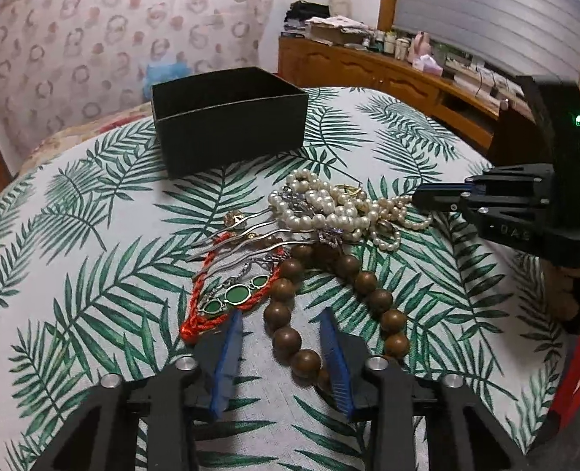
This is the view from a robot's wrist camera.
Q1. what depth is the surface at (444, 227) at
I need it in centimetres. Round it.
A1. That's 19 cm.

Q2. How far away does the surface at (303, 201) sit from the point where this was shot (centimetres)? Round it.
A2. Its depth is about 17 cm.

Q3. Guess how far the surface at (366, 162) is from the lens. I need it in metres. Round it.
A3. The surface at (366, 162) sits about 0.23 m away.

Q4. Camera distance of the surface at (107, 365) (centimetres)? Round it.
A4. It's about 10 cm away.

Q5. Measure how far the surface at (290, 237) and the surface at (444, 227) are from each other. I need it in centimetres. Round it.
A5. Roughly 13 cm.

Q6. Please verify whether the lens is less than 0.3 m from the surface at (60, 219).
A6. yes

